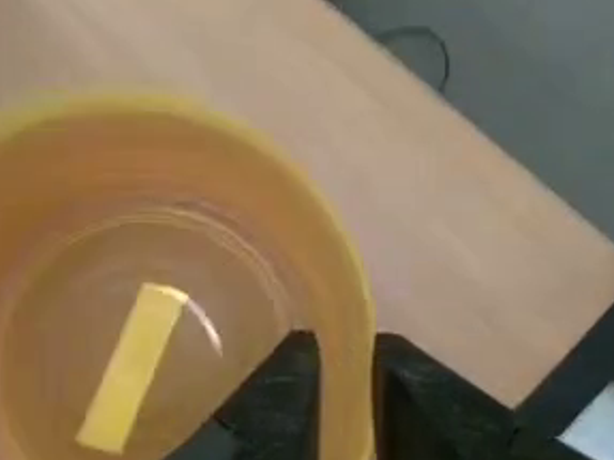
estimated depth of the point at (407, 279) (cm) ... 18
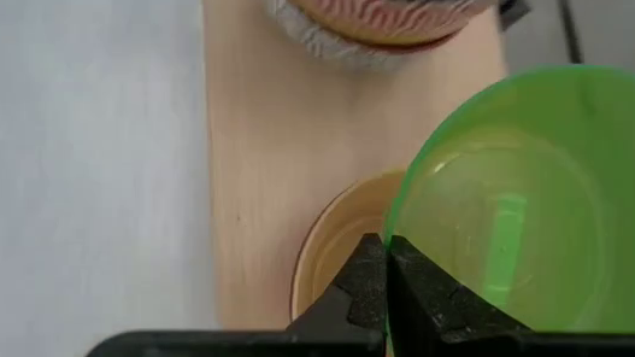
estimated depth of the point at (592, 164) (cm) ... 14
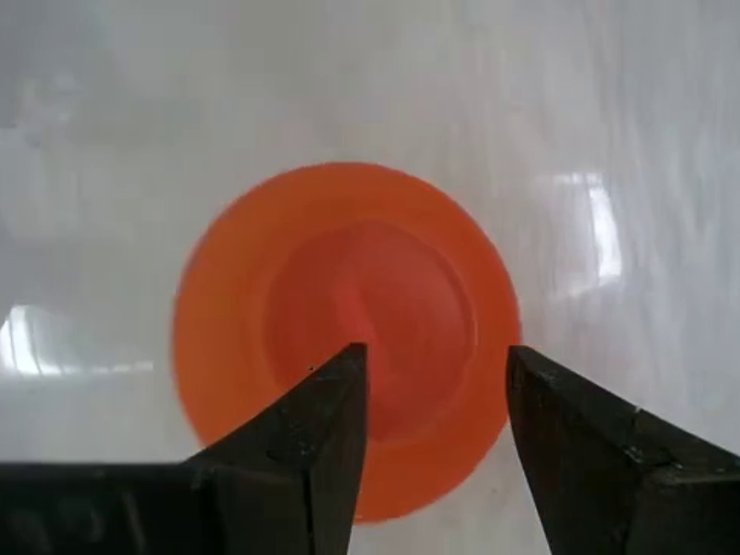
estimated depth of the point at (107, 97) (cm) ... 24
